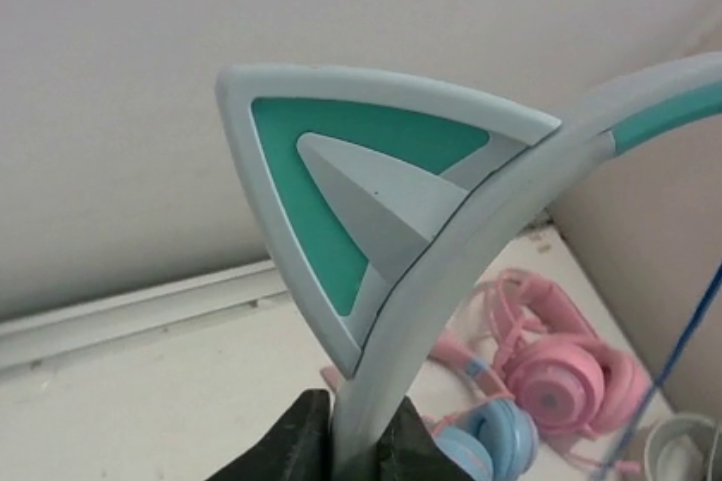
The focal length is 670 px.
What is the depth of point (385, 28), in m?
0.515
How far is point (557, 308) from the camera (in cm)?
83.1
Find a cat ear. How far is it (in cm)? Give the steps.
Pixel: (358, 164)
Edges: (236, 67), (435, 234)
Size in the image = √((435 - 236)² + (234 - 67)²) = 260 px
Real size ≈ 4.4 cm
Distance from the camera = focal length · real size / size in the image = 670 · 4.4 / 260 = 11.3 cm
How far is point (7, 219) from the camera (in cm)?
48.8
